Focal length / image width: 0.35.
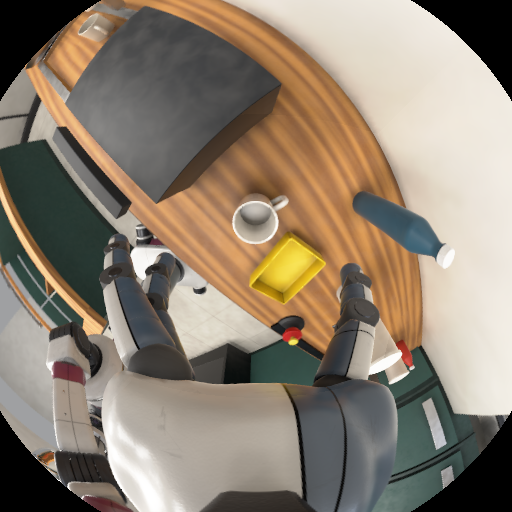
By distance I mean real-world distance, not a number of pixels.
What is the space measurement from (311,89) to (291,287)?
1.807 feet

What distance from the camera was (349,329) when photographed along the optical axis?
0.238 ft

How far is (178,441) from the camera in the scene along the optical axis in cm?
1.6

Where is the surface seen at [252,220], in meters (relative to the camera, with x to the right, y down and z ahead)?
(-0.009, -0.088, 0.444)

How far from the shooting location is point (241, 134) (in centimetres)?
32.5

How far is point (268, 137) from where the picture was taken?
0.347 meters

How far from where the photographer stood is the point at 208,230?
46.3cm

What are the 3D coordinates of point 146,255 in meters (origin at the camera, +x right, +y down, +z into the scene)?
(-0.646, -0.003, 0.930)

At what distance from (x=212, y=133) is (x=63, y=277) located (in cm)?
146.5

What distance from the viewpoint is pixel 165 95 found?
0.552 ft

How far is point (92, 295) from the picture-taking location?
3.010 ft

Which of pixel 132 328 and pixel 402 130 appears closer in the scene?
pixel 132 328

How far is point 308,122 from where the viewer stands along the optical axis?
32.4cm

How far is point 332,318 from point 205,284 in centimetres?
72.1

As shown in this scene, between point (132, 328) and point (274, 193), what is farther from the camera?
point (274, 193)

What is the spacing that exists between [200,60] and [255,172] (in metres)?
0.276

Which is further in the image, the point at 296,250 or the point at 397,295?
the point at 397,295

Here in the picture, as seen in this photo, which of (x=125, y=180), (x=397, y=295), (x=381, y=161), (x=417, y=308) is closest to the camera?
(x=381, y=161)

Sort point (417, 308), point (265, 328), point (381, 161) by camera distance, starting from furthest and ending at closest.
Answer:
point (265, 328) > point (417, 308) > point (381, 161)

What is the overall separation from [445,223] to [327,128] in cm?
37.1

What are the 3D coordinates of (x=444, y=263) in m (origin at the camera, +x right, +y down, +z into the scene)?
(0.278, 0.011, 0.161)

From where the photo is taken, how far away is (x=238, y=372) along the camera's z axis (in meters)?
1.898

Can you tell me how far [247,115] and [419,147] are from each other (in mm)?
340
